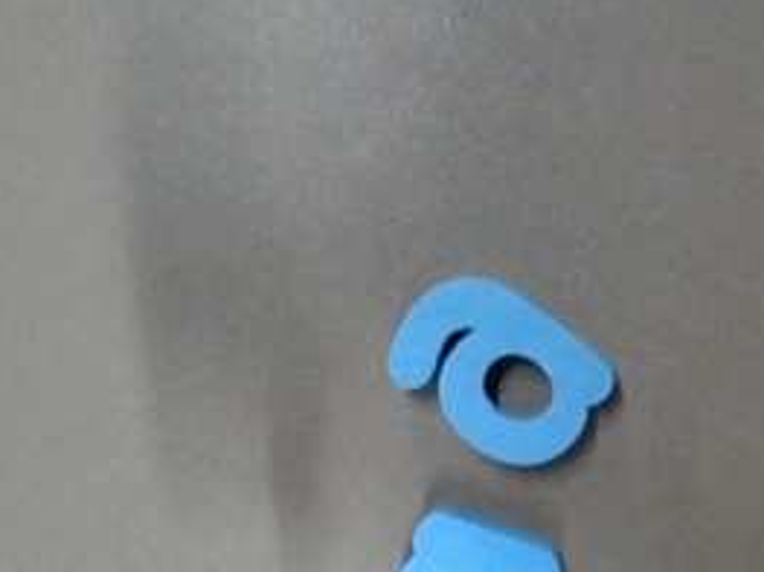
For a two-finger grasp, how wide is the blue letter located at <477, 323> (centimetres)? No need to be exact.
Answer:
about 2 centimetres
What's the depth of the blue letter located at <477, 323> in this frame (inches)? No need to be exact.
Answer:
about 7 inches
